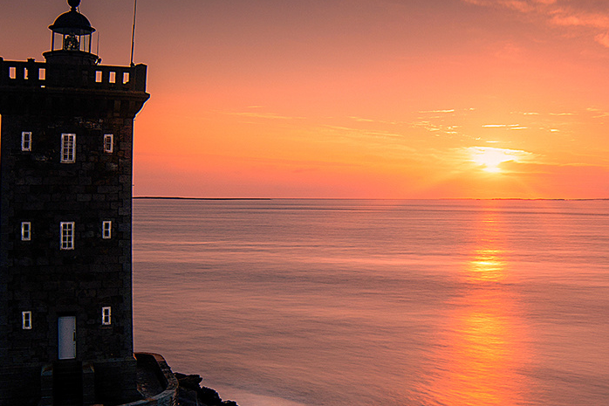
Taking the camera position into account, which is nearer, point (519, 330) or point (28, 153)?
point (28, 153)

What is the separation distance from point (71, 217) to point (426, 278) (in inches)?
2284

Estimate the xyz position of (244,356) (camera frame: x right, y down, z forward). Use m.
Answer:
(-3.05, 8.03, 37.53)

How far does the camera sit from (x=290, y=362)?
3619 cm

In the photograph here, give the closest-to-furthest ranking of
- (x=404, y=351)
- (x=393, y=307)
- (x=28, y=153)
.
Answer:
(x=28, y=153), (x=404, y=351), (x=393, y=307)

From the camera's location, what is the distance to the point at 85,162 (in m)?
18.1

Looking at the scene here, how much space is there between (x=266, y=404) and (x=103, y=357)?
12204 millimetres

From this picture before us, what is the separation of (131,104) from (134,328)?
2970cm

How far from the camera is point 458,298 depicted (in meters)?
59.7

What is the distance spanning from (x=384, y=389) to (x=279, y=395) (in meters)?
4.71

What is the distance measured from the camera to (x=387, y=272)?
77102 mm

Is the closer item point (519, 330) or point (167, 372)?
point (167, 372)

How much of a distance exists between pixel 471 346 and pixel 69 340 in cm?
2789

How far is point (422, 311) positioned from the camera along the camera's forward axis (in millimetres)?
52955

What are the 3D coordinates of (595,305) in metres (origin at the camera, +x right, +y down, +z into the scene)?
(22.70, 7.94, 54.53)

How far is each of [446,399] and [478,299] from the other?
30038 mm

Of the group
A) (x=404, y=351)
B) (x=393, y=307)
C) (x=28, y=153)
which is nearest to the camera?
(x=28, y=153)

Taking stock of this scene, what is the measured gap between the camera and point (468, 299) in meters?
58.8

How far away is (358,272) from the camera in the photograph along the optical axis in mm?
76455

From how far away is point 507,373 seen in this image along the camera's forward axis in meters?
34.4

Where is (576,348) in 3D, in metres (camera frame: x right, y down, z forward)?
(15.31, 8.19, 39.19)

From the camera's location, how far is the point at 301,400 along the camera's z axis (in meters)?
29.7
